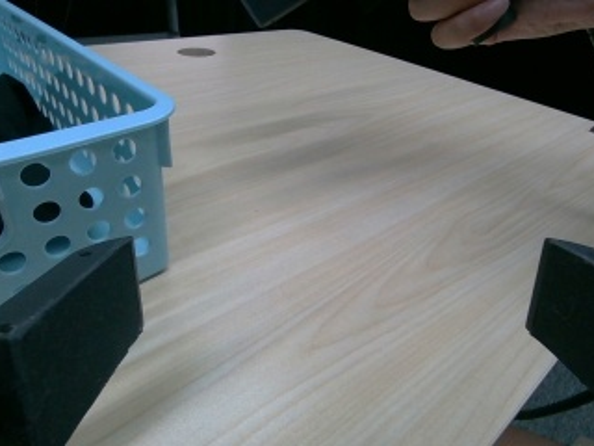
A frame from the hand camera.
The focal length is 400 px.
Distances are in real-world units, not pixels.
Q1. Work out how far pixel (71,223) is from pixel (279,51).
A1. My estimate is 499 millimetres.

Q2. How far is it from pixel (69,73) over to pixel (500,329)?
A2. Best guess: 257 millimetres.

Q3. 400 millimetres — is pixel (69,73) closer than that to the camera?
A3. yes

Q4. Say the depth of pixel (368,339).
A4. Estimated at 174 millimetres.

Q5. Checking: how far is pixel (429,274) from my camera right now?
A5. Close to 211 millimetres.

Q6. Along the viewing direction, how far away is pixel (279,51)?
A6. Its depth is about 578 millimetres.

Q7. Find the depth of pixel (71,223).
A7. About 148 millimetres.

